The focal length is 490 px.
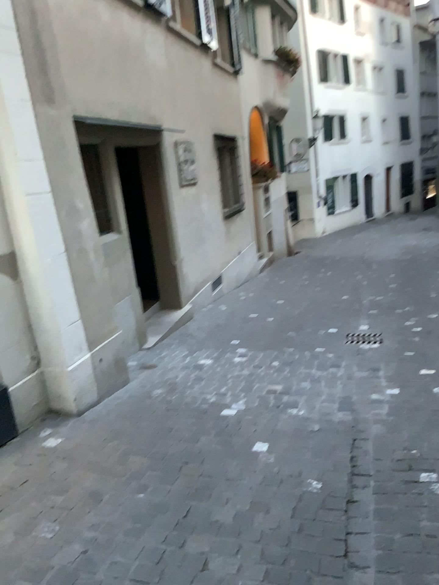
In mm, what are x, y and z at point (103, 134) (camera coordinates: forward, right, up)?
(4699, -1119, 1466)

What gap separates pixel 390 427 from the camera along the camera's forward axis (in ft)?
9.47

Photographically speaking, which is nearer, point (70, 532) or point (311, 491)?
point (70, 532)

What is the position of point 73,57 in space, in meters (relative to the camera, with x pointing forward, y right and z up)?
(4.22, -1.26, 1.99)

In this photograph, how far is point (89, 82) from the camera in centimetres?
445

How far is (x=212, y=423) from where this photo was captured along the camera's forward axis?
10.1ft

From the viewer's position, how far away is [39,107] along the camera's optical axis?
305 centimetres

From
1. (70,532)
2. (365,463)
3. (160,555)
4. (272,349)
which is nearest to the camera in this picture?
(160,555)

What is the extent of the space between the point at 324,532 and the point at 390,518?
0.99 feet

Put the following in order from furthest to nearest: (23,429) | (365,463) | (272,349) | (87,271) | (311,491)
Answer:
(272,349), (87,271), (23,429), (365,463), (311,491)

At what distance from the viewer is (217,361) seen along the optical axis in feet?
14.7

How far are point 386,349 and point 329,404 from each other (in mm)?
1461

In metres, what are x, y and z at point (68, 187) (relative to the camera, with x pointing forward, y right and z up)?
(3.32, -1.03, 0.68)

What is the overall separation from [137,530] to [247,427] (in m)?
1.10

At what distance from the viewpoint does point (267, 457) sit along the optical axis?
2.62 m

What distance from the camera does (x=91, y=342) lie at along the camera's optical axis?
347 cm

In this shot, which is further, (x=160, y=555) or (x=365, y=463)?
(x=365, y=463)

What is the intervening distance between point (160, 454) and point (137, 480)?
0.87 ft

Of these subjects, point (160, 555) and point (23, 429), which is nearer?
point (160, 555)

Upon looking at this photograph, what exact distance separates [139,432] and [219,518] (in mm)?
1013

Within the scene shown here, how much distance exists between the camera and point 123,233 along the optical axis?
4.95 meters

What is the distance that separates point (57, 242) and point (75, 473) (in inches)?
57.0

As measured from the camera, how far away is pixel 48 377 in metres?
3.29
